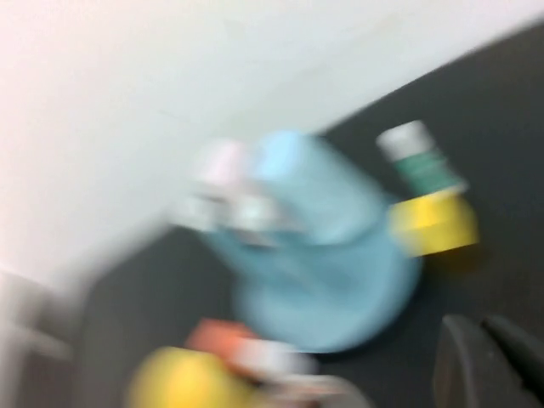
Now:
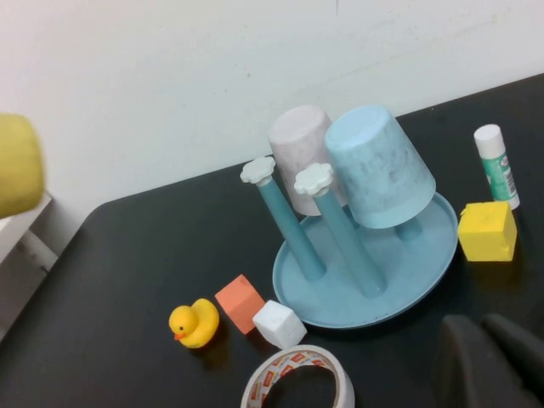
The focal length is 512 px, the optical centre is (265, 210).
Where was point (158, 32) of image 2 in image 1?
[86, 96]
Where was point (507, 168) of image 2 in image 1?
[442, 158]
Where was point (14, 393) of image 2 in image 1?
out of view
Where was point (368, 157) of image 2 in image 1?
[300, 181]
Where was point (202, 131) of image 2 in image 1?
[153, 180]
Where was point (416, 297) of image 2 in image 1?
[380, 303]
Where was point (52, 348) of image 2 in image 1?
out of view
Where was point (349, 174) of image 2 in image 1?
[288, 200]
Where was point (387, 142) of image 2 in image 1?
[315, 162]
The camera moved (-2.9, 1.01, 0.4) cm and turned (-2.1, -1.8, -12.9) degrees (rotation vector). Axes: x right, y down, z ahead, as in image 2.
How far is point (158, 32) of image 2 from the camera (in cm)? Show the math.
Match in image 1: (86, 96)
Lens distortion: small
Corrected for the turn = (86, 96) rotated by (2.1, 1.8, 12.9) degrees = (134, 42)
Parallax in x = 134 - 158 = -24 px
Pixels from centre = 134 - 265 = -131 px
Depth = (focal length · move right - pixels from centre · move ahead) / parallax = (512 · (-2.9) - (-131) · 0.4) / (-24) = (-1484.8 - (-52.4)) / (-24) = -1432.4 / (-24) = 59.7 cm
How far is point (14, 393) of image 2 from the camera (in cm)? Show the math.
Match in image 1: out of view, so can't triangulate
Estimated depth ≈ 55.4 cm
